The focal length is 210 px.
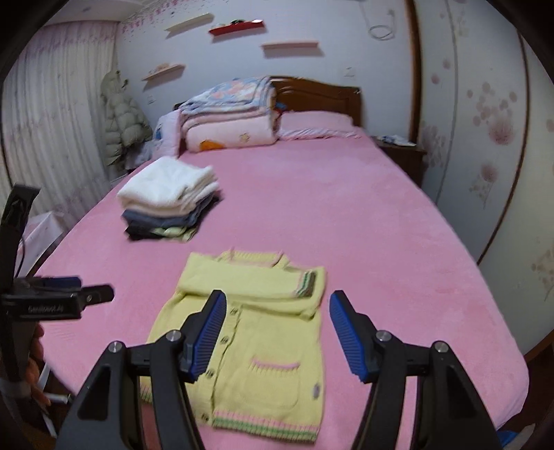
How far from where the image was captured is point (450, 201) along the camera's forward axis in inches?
47.69

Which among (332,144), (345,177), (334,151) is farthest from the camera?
(332,144)

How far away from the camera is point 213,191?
2.374 feet

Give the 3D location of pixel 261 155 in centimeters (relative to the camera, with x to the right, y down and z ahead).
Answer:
(-9.4, -48.2, 116.0)

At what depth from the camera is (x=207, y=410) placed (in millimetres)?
218

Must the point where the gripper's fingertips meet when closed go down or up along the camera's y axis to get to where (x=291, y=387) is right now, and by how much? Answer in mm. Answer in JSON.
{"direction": "down", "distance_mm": 179}

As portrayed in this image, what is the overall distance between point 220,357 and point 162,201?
1.488ft

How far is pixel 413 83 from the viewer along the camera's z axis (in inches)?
51.08

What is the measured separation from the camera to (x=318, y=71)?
1.448m

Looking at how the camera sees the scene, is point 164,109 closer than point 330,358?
No

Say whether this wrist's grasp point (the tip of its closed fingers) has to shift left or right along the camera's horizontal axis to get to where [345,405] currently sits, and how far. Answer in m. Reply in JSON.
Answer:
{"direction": "right", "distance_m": 0.097}

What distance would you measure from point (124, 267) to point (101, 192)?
1.851 meters

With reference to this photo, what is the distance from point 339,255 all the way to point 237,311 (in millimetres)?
268

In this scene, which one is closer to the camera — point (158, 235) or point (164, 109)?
point (158, 235)

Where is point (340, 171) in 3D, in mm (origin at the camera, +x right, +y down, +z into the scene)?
(289, -306, 905)

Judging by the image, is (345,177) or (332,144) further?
(332,144)

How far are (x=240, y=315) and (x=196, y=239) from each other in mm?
308

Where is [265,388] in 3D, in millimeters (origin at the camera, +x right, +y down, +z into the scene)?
(-18, 217, 250)

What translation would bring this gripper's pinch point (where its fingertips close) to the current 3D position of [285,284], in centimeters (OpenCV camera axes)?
(1.5, 5.7, 29.3)

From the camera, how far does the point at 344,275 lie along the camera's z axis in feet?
1.440

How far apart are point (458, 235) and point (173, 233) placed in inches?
67.42

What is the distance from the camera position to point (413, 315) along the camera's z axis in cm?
32.9

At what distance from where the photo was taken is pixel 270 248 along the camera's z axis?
0.533 meters

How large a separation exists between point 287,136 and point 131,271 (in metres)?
1.379

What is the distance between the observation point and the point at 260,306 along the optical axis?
38.5cm

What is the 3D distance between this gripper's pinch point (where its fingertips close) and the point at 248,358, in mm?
231

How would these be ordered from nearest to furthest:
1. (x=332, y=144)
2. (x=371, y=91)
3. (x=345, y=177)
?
(x=345, y=177)
(x=332, y=144)
(x=371, y=91)
